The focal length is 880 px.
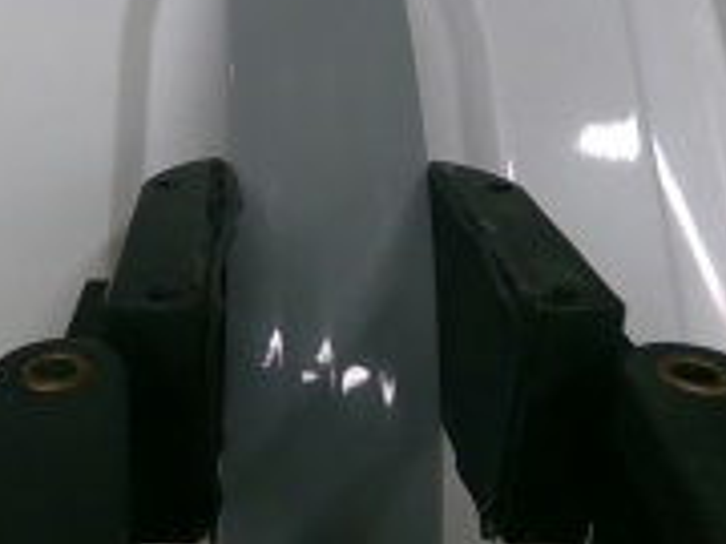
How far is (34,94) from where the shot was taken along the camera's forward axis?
0.111 meters

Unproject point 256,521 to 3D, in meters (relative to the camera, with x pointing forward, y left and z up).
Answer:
(0.086, 0.011, -0.024)

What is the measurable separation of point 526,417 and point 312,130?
0.134 feet

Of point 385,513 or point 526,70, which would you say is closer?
point 385,513

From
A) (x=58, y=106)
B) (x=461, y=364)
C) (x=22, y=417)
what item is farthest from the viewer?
(x=58, y=106)

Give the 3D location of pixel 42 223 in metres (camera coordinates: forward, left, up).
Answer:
(0.104, 0.040, 0.006)

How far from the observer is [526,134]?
0.126 m

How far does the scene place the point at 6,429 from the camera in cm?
5.9

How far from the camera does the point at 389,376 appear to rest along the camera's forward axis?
0.093m

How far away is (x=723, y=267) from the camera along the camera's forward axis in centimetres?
11.8

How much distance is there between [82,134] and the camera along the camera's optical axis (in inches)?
4.31

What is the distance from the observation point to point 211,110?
0.110 meters

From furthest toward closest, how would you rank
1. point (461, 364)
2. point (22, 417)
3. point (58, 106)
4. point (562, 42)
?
1. point (562, 42)
2. point (58, 106)
3. point (461, 364)
4. point (22, 417)

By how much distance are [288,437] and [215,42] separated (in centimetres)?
5.6

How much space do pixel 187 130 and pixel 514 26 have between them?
2.11 inches

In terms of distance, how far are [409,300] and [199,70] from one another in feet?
0.143

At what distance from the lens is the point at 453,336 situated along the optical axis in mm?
92

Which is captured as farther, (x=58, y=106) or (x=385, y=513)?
(x=58, y=106)

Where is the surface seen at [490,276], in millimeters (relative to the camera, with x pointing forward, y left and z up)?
(82, -11, 0)

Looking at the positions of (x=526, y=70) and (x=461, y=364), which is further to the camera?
(x=526, y=70)

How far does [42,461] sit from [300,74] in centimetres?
5.9

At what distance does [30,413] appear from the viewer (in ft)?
0.199

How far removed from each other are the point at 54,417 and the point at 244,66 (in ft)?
0.175
